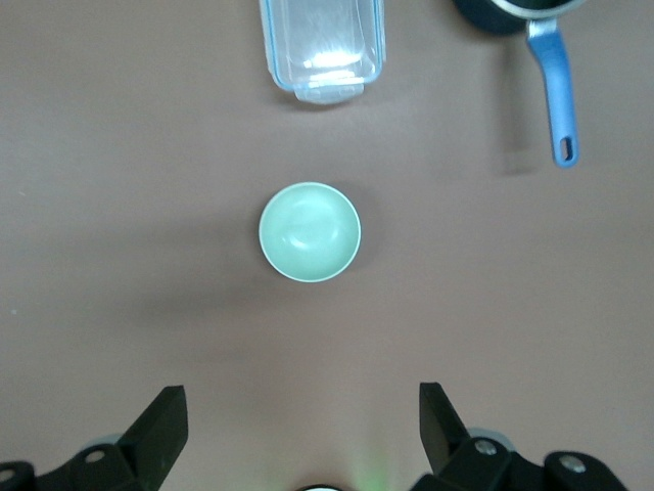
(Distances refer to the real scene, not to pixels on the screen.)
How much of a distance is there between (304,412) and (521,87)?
1.882ft

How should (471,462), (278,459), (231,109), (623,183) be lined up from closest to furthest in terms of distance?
(471,462) → (231,109) → (623,183) → (278,459)

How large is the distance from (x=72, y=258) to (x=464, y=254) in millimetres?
568

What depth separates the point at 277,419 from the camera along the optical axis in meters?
0.62

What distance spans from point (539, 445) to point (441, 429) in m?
0.68

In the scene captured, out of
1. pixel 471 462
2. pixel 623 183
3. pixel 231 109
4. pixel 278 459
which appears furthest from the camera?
pixel 278 459

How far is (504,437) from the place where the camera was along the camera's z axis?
649 mm

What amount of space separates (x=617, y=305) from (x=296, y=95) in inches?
22.58

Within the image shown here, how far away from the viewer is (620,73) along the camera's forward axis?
53.4 cm

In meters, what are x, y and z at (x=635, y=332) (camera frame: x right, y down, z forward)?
(0.483, 0.136, 0.619)

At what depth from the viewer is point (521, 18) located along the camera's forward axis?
45.2 centimetres

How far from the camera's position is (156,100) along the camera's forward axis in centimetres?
51.7

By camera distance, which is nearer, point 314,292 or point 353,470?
point 314,292

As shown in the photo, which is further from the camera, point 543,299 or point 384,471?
point 384,471

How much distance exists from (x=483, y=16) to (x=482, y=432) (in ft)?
2.01

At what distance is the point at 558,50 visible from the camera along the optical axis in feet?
1.50

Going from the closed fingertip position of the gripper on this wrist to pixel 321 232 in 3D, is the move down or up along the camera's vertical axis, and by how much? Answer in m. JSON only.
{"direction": "up", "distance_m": 0.080}

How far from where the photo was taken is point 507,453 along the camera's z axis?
0.10 m

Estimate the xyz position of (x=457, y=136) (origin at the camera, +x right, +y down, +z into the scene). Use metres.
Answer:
(0.176, -0.153, 0.545)

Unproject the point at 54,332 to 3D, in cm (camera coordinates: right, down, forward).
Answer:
(-41.2, 12.8, 58.6)

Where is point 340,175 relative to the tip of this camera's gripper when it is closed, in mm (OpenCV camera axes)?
(26, -159, 388)

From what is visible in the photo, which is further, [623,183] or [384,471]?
[384,471]

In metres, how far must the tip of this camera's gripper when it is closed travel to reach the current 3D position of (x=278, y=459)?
0.56

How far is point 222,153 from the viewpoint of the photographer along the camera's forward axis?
1.760 feet

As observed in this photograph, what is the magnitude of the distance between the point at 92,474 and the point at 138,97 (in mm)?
526

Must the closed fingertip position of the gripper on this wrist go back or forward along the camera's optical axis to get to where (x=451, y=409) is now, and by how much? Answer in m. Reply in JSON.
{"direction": "back", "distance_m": 0.038}

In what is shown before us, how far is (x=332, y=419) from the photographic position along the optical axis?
0.63 m
